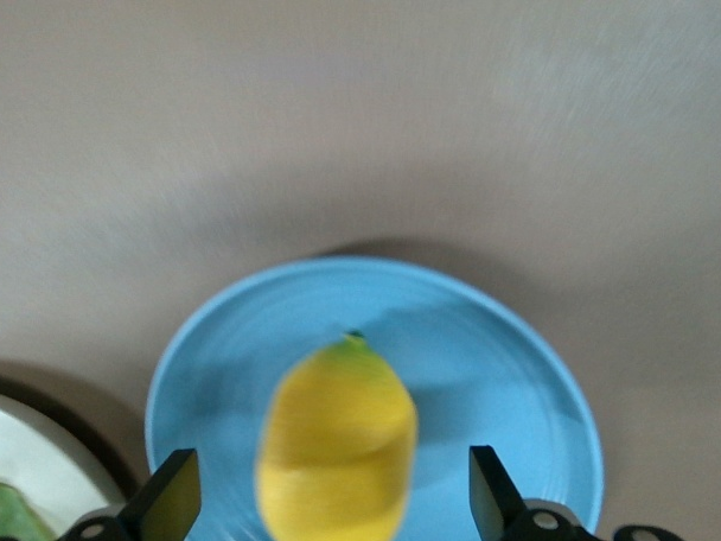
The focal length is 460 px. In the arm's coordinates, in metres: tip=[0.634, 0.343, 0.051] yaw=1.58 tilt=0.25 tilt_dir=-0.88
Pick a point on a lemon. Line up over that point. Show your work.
Lemon: at (340, 432)
Going straight down, the gripper lands at: (338, 447)
Offset right in the image ≈ 0.001 m
Offset up in the image ≈ 0.003 m
Image right, in the arm's axes = (cos(yaw), sin(yaw)) = (cos(1.58), sin(1.58)) = (-0.009, 1.000)
Image up, in the arm's axes = (-sin(yaw), cos(yaw)) = (-1.000, -0.009)
Move = offset right × image right + offset up × image up = 0.001 × (-0.009, 1.000) + 0.003 × (-1.000, -0.009) = (-0.003, 0.001) m
New position = tip + move = (0.634, 0.343) + (-0.003, 0.001) = (0.631, 0.344) m
Length of the move = √((-0.003)² + 0.001²) = 0.003 m
Lined up before the move (within 0.02 m)? 0.003 < 0.02, so yes
